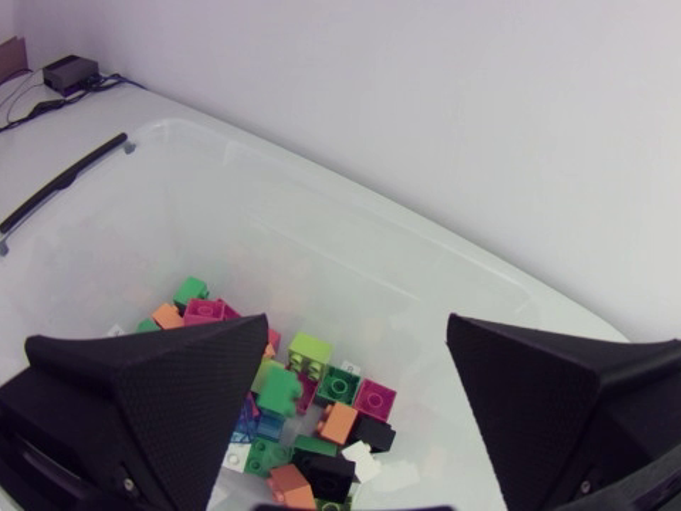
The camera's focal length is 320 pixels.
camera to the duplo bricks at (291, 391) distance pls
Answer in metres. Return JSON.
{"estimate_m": 0.230}
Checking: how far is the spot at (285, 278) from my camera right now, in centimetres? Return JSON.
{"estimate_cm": 22.8}
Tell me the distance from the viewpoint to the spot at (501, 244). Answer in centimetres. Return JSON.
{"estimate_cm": 45.0}
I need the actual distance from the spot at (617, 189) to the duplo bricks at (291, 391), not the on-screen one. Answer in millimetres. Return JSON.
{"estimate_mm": 451}
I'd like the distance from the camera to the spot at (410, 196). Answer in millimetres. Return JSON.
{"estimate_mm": 472}
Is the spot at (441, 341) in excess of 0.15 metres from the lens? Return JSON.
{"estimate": true}
